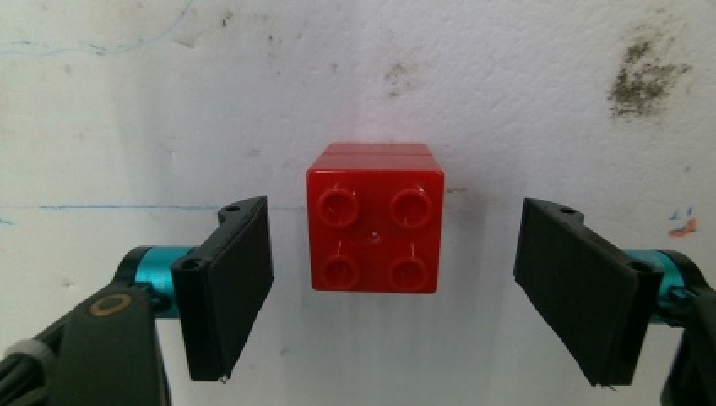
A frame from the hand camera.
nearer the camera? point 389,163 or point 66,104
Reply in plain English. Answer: Of point 389,163 and point 66,104, the camera is closer to point 389,163.
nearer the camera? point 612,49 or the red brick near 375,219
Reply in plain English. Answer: Of point 612,49 and the red brick near 375,219, the camera is closer to the red brick near 375,219.
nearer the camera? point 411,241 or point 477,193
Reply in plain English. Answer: Of point 411,241 and point 477,193, the camera is closer to point 411,241.
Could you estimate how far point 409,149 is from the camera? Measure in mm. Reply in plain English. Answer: The camera's distance to point 409,149 comes out to 110 mm.
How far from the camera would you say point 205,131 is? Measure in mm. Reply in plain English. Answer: From the viewpoint of this photo, point 205,131 is 121 mm away.
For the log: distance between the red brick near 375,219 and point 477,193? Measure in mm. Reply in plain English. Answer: A string stretched from the red brick near 375,219 to point 477,193 would measure 52 mm.
